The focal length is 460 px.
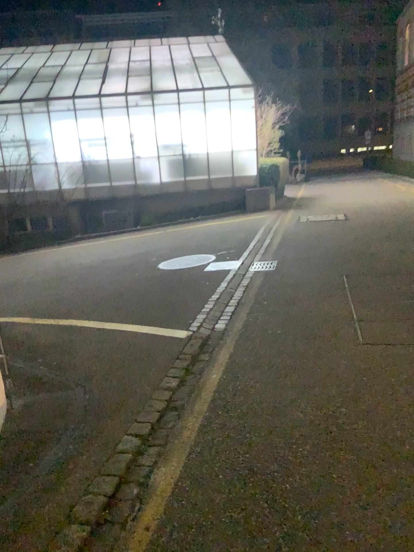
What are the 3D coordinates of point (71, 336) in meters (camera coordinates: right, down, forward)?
(-1.28, 0.63, 4.38)

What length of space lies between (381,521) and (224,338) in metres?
2.30

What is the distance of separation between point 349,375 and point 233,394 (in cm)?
82

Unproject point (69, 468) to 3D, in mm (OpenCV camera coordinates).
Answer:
(-729, 1053, 2445)

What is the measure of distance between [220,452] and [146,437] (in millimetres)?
470

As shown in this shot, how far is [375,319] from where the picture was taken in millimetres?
4160

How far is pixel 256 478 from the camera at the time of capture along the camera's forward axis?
7.40ft

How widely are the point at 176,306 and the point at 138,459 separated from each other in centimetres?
253

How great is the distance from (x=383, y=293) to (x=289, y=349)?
1.66 m

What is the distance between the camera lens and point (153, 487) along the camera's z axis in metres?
2.27

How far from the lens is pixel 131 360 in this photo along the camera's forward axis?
3768mm

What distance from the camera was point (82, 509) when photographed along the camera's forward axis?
2.14m

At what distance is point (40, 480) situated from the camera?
2346 millimetres

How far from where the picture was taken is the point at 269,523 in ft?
6.48

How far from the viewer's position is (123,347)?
4.04 meters

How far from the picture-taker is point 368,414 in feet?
8.85

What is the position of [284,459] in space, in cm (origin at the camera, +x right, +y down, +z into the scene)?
(41, 98, 238)

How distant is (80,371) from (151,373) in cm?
57
